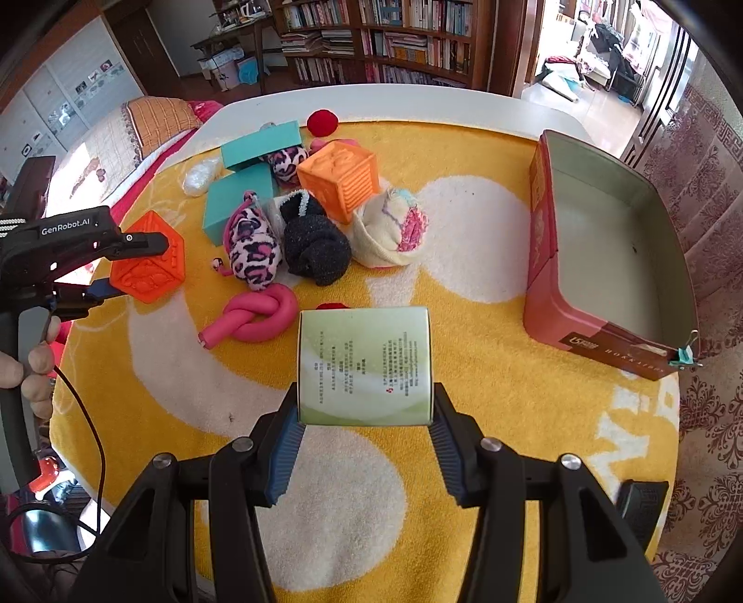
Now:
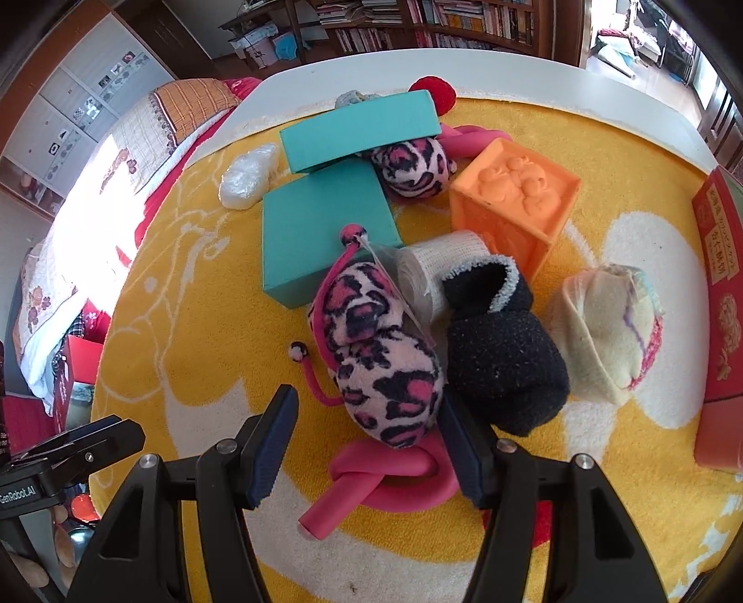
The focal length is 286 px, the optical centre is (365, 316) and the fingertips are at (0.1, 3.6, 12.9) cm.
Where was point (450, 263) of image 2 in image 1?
[284, 199]
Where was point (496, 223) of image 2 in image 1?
[316, 181]
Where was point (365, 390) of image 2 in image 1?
[239, 250]
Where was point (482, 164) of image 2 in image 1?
[318, 155]
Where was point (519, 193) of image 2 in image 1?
[331, 165]
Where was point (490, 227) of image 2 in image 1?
[316, 185]
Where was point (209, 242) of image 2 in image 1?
[172, 218]
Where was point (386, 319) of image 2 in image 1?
[258, 229]
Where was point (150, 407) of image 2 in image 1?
[116, 325]
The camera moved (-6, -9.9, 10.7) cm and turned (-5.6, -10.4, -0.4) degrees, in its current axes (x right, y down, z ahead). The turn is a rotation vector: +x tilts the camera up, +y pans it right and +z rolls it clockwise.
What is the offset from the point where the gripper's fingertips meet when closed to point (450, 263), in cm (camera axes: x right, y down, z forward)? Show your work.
Same point in image 1: (284, 199)
Lens distortion: too large to triangulate
Depth by eye ≈ 12.2 cm
Right of the camera ≈ 3.8 cm
Down from the camera ≈ -2.4 cm
Offset = (right, down, depth) − fingertips = (3.8, -2.4, 12.2) − (0.1, 3.6, 12.9) = (3.7, -6.0, -0.7) cm
If I closed now, would that point be between the fingertips? no
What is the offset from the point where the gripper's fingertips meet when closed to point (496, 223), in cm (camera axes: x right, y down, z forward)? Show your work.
Same point in image 1: (316, 181)
Lens distortion: too large to triangulate
Depth by eye ≈ 11.3 cm
Right of the camera ≈ 5.8 cm
Down from the camera ≈ -4.2 cm
Offset = (right, down, depth) − fingertips = (5.8, -4.2, 11.3) − (0.1, 3.6, 12.9) = (5.7, -7.8, -1.6) cm
If I closed now, would that point be between the fingertips? no
